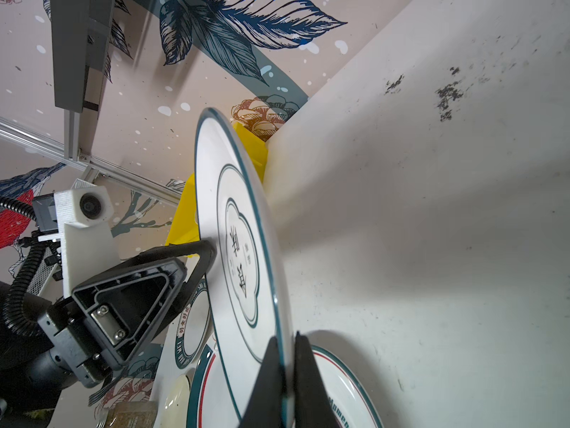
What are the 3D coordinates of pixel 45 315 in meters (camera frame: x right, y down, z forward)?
(-0.168, 0.067, 0.172)

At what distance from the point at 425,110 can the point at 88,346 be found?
383 millimetres

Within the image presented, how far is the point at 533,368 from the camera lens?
150 millimetres

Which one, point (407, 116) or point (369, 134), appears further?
point (369, 134)

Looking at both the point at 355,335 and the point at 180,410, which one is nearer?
the point at 355,335

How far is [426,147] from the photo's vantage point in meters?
0.262

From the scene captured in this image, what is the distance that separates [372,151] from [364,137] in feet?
0.113

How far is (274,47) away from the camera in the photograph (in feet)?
1.533

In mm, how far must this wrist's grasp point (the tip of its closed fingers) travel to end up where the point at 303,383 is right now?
27

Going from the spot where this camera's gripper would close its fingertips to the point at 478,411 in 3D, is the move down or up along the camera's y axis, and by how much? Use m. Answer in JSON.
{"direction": "down", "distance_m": 0.077}

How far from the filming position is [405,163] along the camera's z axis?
0.275 m

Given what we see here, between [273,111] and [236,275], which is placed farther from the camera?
[273,111]

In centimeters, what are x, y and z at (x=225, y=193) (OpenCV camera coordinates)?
(-3.8, -1.3, 15.5)

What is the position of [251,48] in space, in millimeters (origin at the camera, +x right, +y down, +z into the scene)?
(-65, -308, 474)

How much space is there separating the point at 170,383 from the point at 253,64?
708 millimetres

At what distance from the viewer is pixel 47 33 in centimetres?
48.3

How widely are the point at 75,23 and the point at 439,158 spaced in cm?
46.0

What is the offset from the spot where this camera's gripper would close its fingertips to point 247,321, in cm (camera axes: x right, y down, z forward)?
(-2.5, 1.6, 6.1)

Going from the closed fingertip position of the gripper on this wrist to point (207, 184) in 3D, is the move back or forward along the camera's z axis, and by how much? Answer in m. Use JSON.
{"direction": "forward", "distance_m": 0.083}

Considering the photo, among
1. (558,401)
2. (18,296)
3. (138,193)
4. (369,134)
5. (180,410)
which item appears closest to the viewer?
(558,401)

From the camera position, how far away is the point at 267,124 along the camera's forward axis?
620mm

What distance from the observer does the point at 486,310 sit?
177 mm

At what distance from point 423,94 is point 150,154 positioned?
0.766 m

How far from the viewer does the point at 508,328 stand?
0.165 m

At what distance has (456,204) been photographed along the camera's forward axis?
218 mm

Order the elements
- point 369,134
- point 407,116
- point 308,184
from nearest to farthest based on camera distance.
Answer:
point 407,116 → point 369,134 → point 308,184

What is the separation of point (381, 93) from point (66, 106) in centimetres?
52.4
